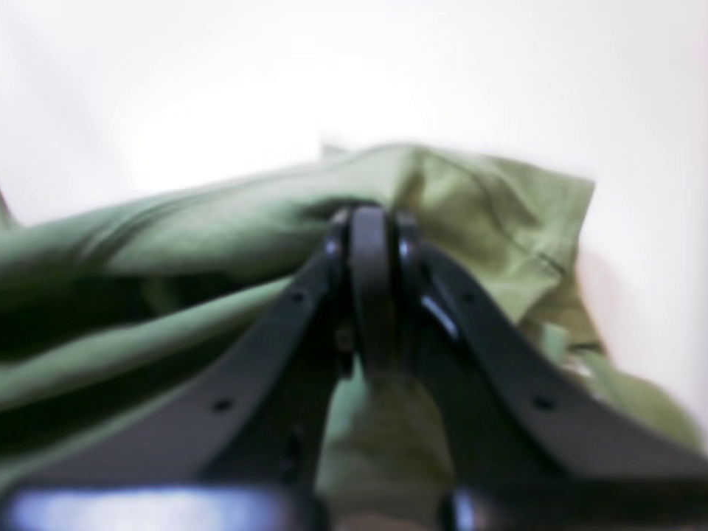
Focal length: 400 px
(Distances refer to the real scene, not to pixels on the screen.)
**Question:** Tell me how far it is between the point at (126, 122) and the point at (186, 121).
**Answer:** 35 mm

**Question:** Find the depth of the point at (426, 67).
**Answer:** 263 mm

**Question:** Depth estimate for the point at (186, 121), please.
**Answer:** 251 mm

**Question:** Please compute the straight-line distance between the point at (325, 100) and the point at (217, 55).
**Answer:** 80 mm

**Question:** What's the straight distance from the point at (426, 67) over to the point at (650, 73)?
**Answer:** 153 mm

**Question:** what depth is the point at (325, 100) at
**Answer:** 255 mm

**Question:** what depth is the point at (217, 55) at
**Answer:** 271 mm

